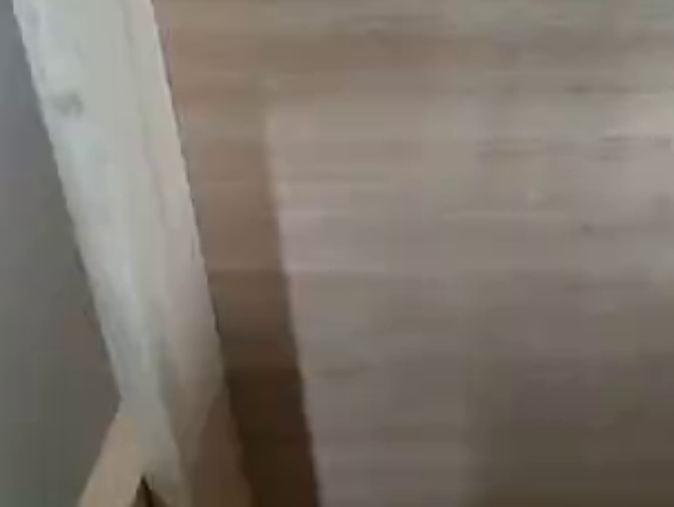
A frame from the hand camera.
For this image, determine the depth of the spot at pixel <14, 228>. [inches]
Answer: 14.3 inches
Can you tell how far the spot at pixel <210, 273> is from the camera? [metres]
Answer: 0.225 metres
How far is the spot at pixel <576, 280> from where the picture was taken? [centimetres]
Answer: 22.0 centimetres
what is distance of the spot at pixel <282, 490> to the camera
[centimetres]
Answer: 25.3 centimetres
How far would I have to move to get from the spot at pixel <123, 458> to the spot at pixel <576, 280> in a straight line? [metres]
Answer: 0.119 metres
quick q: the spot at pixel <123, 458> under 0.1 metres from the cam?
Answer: no
